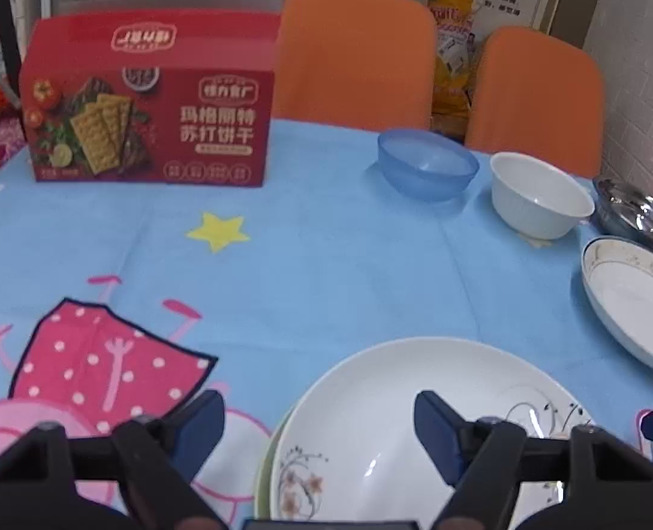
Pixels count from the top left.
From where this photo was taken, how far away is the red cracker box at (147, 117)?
34 cm.
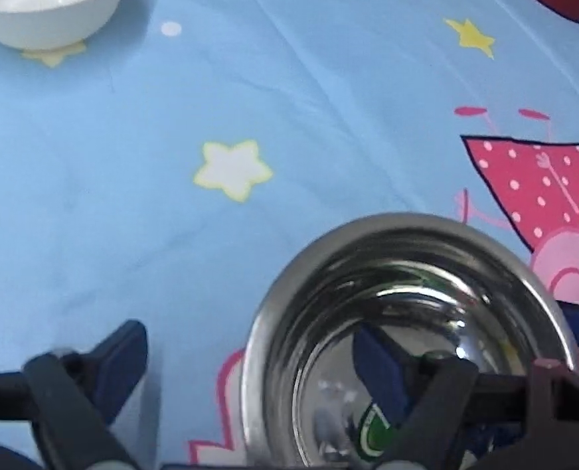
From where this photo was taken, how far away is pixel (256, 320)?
16 cm.
